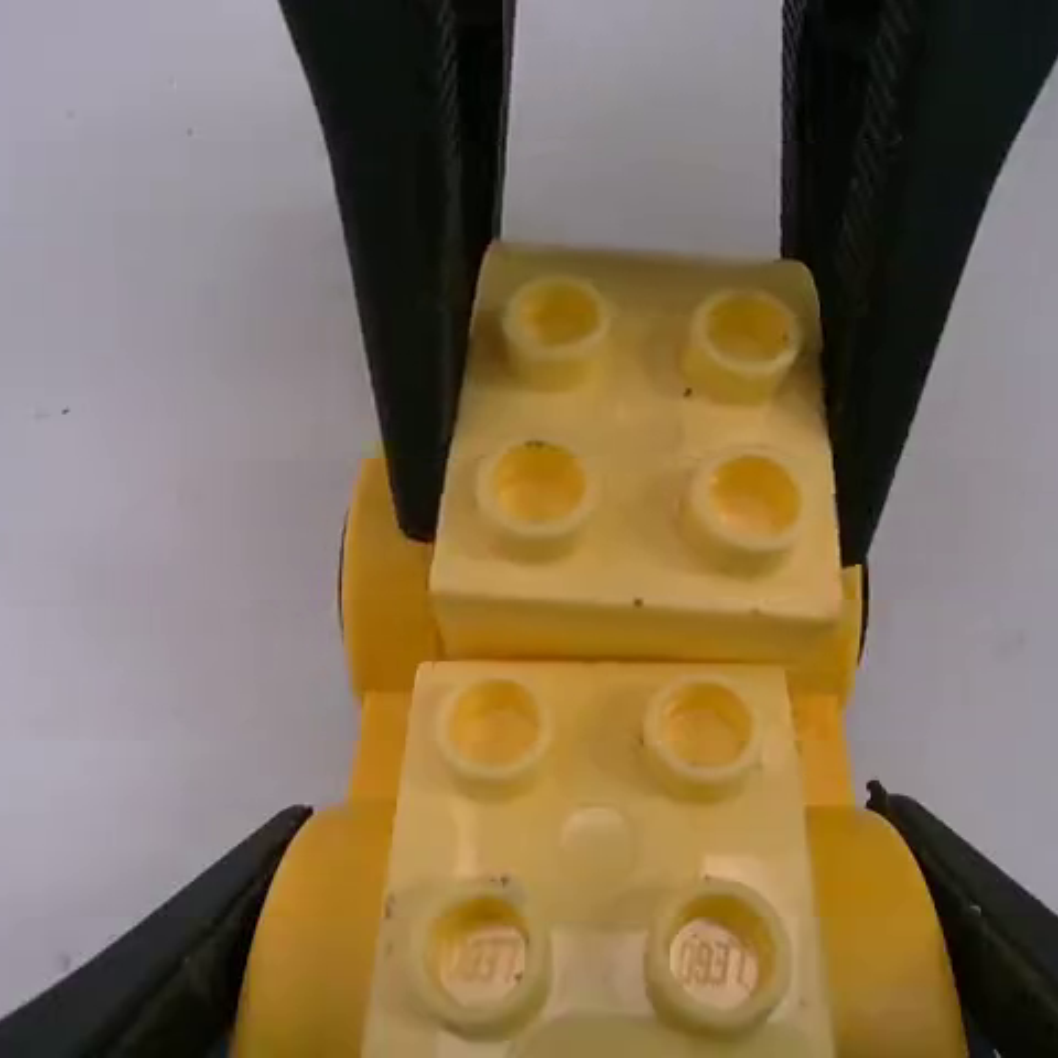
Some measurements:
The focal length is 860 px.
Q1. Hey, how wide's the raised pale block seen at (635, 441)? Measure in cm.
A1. ~3.2 centimeters

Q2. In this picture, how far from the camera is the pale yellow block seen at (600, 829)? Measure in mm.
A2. ~62 millimeters

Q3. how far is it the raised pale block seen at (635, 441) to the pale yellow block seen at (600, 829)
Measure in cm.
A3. ~3.1 centimeters

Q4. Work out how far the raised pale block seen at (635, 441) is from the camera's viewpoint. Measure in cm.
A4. ~7.2 centimeters

